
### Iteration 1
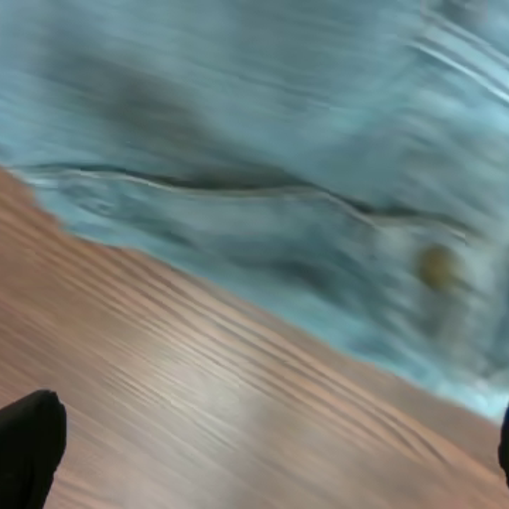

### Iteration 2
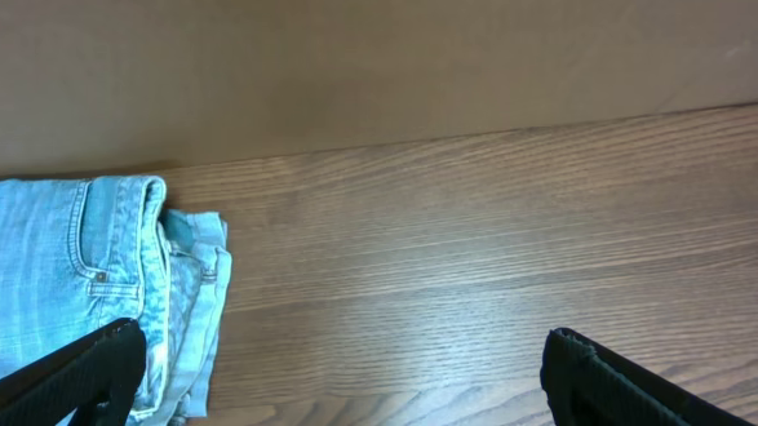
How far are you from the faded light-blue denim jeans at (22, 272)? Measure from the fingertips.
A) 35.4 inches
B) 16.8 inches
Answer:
B
